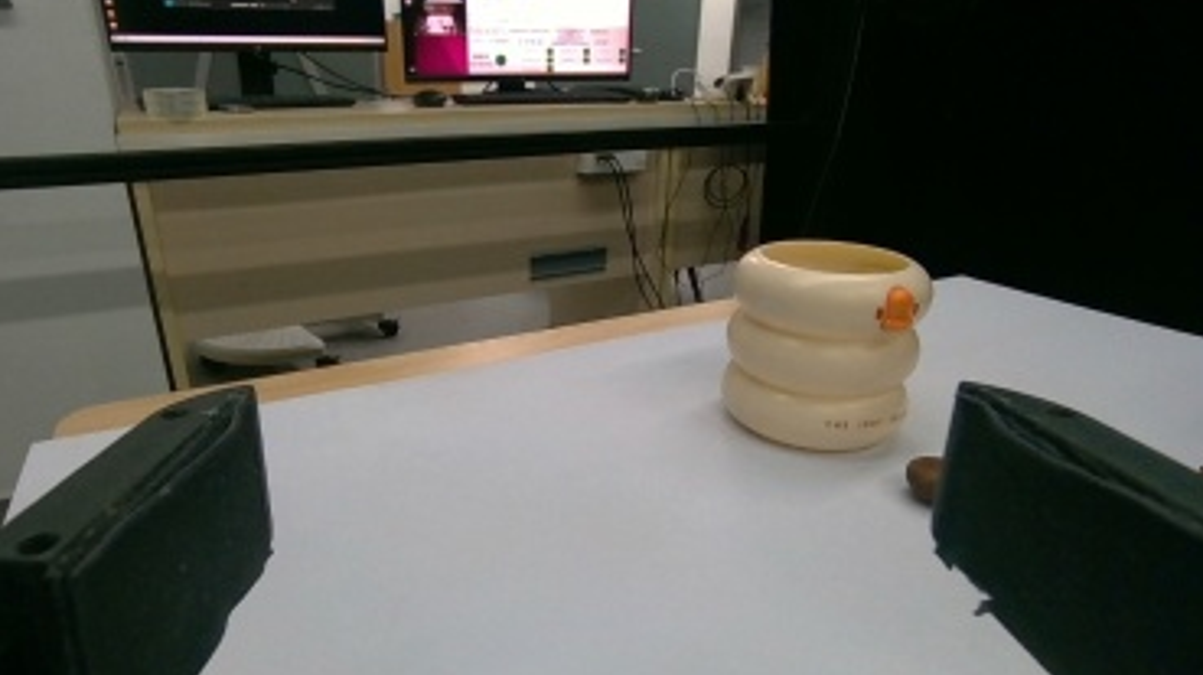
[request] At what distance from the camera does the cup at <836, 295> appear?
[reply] 13.8 in
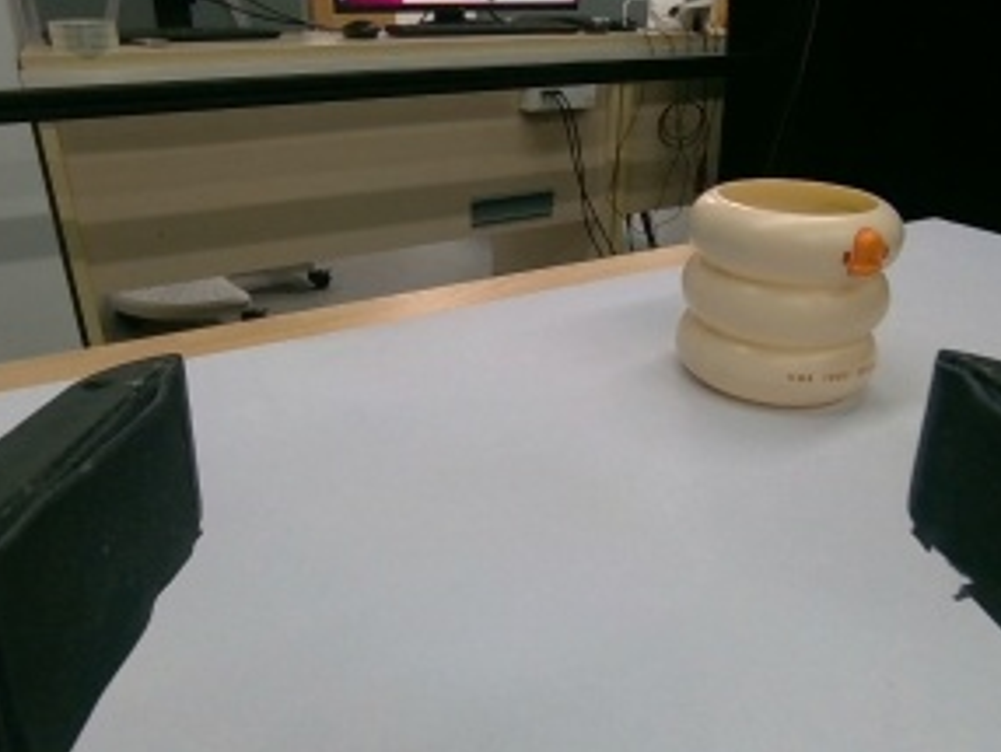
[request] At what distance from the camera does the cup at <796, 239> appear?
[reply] 13.7 in
